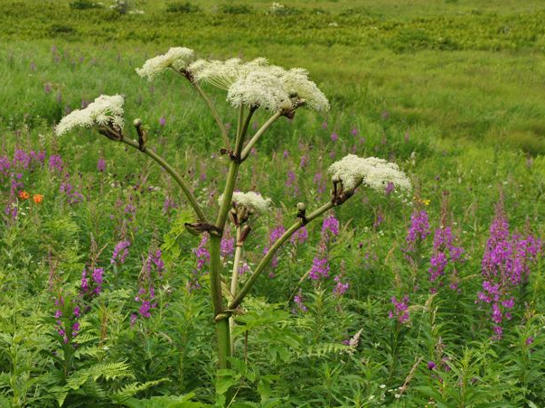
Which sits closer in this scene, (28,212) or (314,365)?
(314,365)

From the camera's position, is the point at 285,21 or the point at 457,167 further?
the point at 285,21

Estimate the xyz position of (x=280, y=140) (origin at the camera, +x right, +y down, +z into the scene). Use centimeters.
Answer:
(13, -102, 951)

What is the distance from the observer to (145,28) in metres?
21.2

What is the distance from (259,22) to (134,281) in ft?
70.8

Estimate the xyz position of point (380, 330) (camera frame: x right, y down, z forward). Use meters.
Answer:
(0.64, 0.76, 3.55)

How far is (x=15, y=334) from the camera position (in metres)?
2.31

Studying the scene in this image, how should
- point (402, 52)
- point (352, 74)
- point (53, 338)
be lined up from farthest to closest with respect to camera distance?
1. point (402, 52)
2. point (352, 74)
3. point (53, 338)

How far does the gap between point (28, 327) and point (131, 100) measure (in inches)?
329

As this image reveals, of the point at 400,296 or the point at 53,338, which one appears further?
the point at 400,296

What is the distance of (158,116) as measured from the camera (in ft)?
30.8

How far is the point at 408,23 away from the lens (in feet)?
79.8

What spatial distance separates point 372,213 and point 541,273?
237 cm

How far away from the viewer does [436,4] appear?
31923 millimetres

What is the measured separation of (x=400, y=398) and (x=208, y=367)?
0.96 m

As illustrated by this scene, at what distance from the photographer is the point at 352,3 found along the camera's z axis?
3377 cm

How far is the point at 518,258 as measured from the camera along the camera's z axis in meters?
4.01

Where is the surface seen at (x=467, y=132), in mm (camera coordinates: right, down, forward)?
(3728, -1372, 11325)

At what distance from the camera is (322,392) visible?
112 inches

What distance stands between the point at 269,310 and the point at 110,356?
874 mm

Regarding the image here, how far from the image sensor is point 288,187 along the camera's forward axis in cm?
659

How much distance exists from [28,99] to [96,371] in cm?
790

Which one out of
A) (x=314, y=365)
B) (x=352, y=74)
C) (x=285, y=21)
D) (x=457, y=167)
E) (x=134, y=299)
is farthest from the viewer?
(x=285, y=21)
